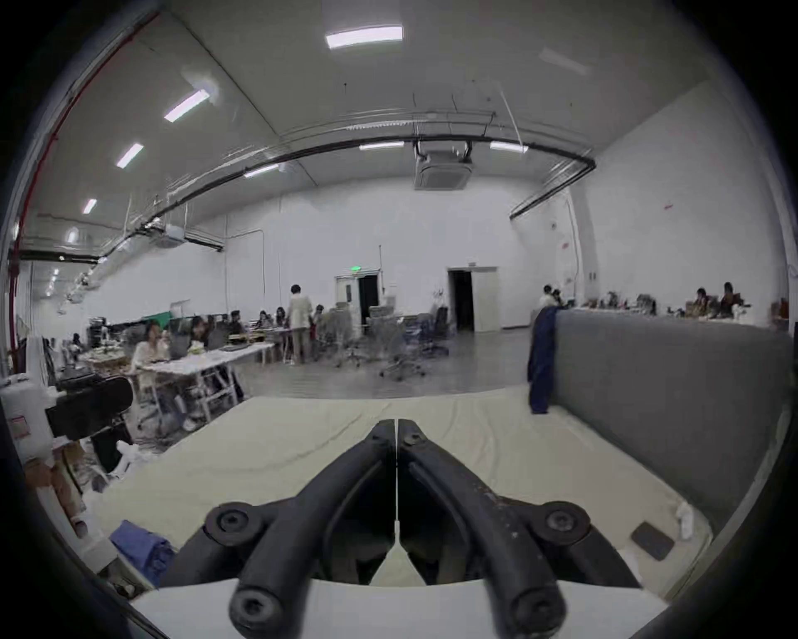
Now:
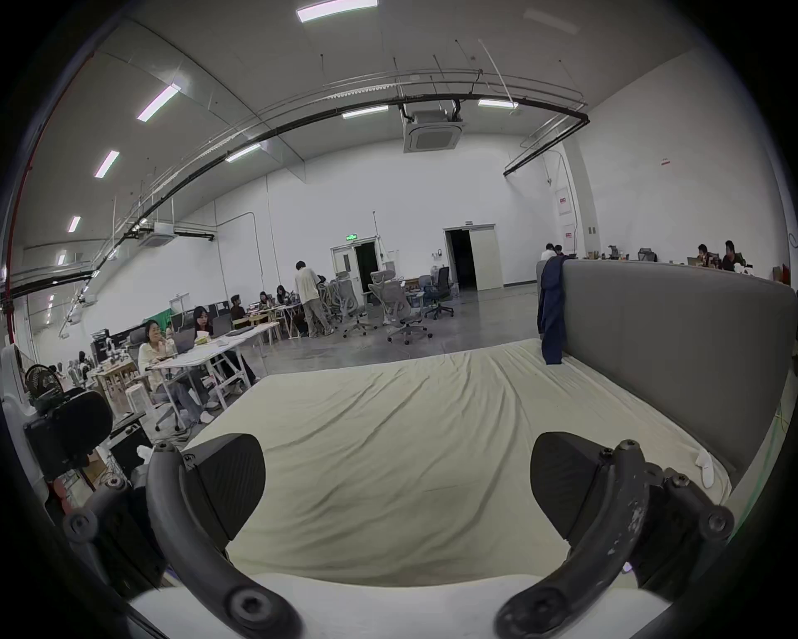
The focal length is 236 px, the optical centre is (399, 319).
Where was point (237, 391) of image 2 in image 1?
[224, 406]
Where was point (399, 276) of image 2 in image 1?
[398, 311]
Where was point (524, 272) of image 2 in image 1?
[523, 316]
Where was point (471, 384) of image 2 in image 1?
[454, 428]
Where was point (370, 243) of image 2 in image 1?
[374, 276]
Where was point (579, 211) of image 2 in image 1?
[581, 257]
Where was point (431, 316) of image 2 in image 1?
[426, 355]
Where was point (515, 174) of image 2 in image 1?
[521, 218]
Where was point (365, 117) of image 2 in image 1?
[381, 151]
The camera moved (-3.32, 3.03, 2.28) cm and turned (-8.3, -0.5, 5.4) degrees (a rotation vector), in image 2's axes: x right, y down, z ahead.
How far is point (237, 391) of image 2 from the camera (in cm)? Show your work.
In image 1: (224, 406)
Lens distortion: too large to triangulate
Depth by eye: about 237.4 cm
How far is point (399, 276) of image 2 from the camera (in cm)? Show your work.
In image 1: (398, 311)
Lens distortion: small
With the camera's turn undone = (398, 311) rotated by (8.3, 0.5, -5.4) degrees = (398, 276)
Disparity in x = 398 - 399 = -1 px, too small to triangulate
Depth by eye: about 725.7 cm
